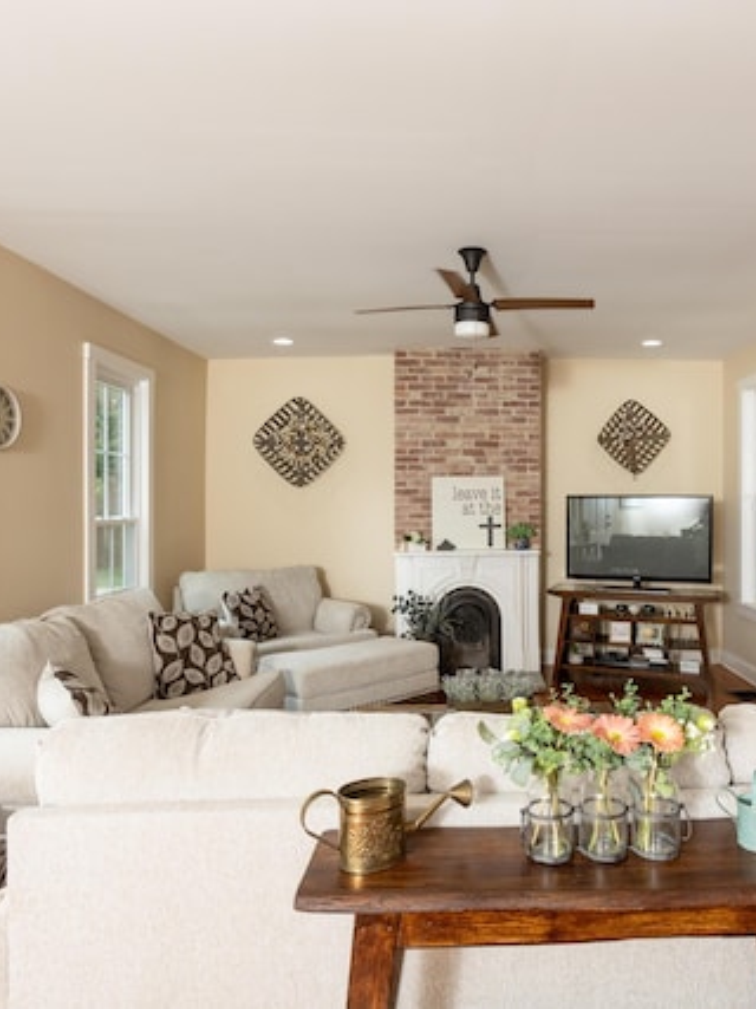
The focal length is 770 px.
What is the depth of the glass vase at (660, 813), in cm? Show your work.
Opposite edges: (650, 763), (650, 861)
Real size ~ 18.6 cm
Size in the image = 861 - 763 = 98 px
Distance = focal length * real size / size in the image = 770 * 18.6 / 98 = 146.1 cm
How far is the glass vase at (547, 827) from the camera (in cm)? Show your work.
Opposite edges: (547, 797), (547, 866)
Real size ~ 12.8 cm
Size in the image = 866 - 797 = 69 px
Distance = focal length * real size / size in the image = 770 * 12.8 / 69 = 142.8 cm
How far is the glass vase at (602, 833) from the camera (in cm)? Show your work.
Opposite edges: (602, 794), (602, 864)
Real size ~ 13.2 cm
Size in the image = 864 - 794 = 70 px
Distance = focal length * real size / size in the image = 770 * 13.2 / 70 = 145.2 cm
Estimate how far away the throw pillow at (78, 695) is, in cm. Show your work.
Opposite edges: (36, 704), (112, 704)
Real size ~ 25.6 cm
Size in the image = 112 - 36 = 76 px
Distance = focal length * real size / size in the image = 770 * 25.6 / 76 = 259.4 cm
